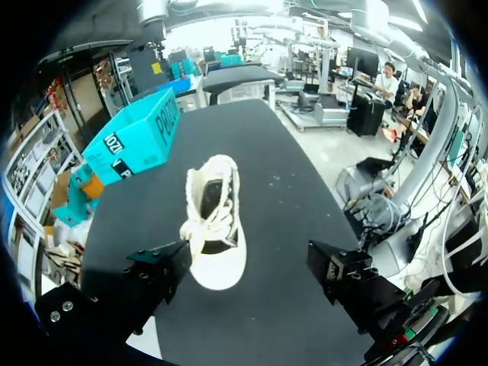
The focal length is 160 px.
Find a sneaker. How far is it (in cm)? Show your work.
Location: (214, 221)
Opposite edges: (181, 226), (240, 220)
Size in the image = √((240 - 181)² + (226 - 220)²) = 59 px
True size ≈ 8.5 cm
Depth = focal length · true size / size in the image = 160 · 8.5 / 59 = 23.1 cm
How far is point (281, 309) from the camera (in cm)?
18.9
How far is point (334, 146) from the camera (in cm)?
158.7
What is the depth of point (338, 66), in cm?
155.0
